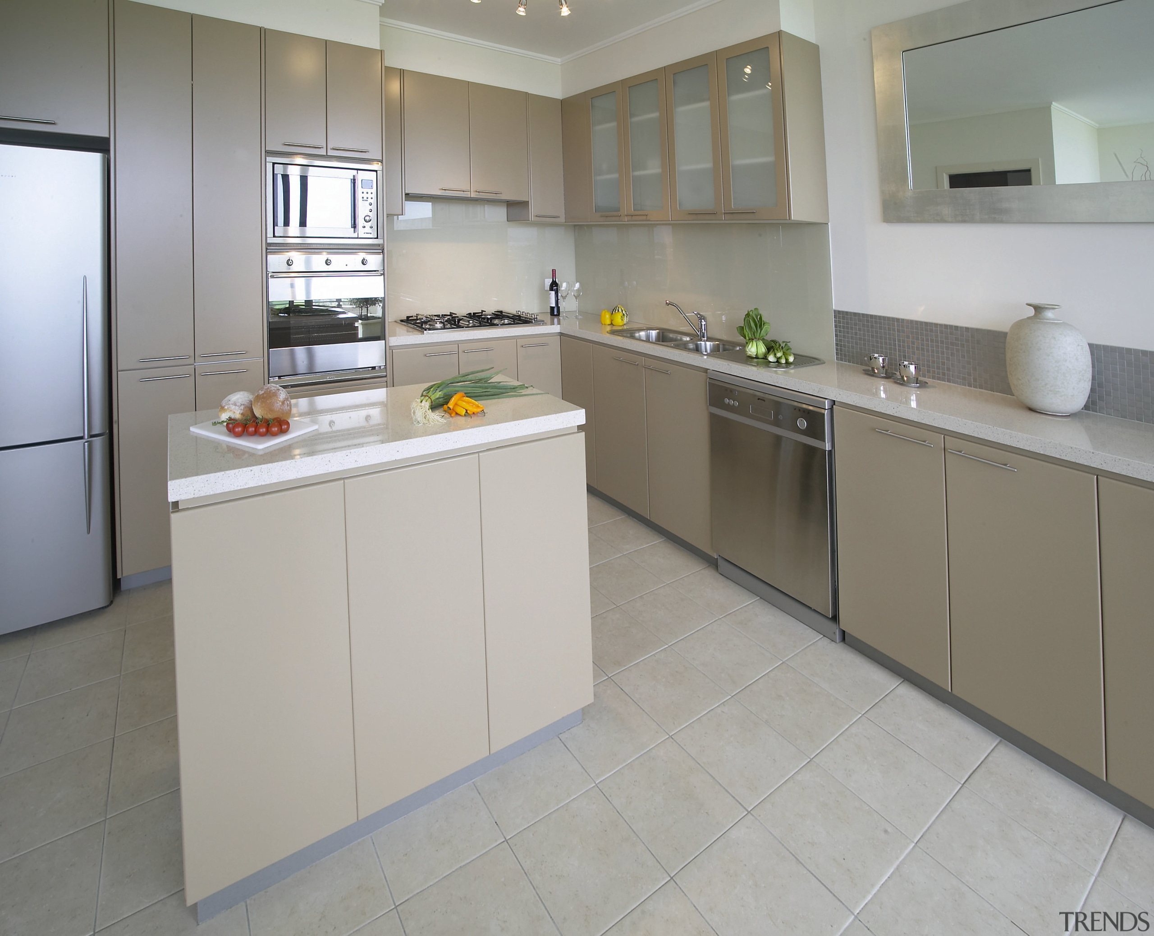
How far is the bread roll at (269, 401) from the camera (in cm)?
173.4
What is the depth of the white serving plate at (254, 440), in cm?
173.5
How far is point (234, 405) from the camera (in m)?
1.787
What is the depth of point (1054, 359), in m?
2.043
